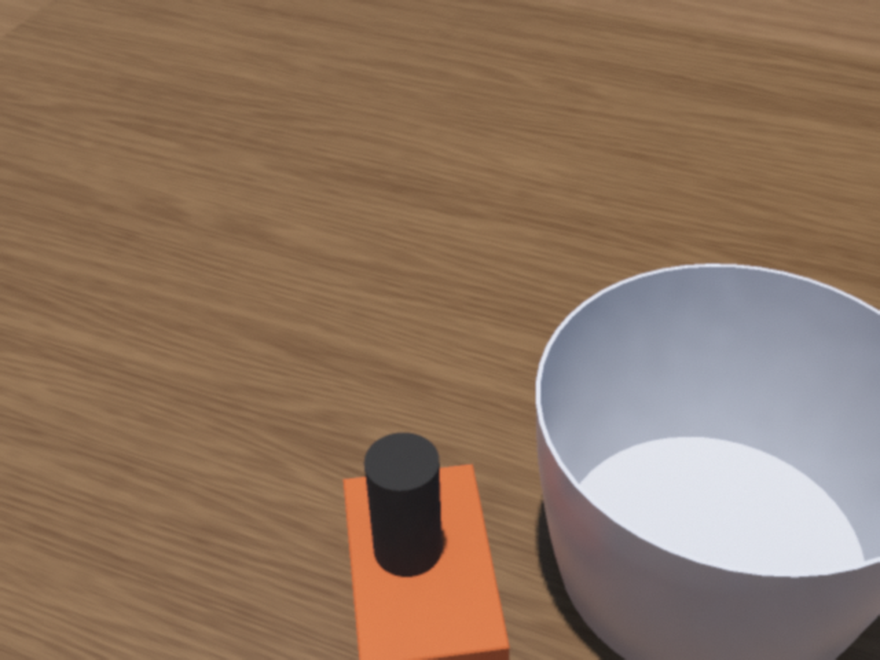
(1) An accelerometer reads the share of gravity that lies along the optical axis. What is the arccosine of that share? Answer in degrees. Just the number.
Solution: 47
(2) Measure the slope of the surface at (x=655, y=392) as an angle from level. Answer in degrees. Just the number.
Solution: 80
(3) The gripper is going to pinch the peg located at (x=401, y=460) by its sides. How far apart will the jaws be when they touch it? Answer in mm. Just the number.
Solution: 21
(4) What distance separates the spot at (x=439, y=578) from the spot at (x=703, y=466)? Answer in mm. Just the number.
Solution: 102
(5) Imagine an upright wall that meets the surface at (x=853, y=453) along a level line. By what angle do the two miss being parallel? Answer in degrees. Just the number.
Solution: 10
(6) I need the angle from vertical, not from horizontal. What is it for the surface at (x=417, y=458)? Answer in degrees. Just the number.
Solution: 90
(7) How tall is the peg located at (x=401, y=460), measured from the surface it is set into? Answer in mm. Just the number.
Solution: 41
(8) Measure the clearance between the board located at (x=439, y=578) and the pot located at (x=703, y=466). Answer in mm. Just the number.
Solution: 19
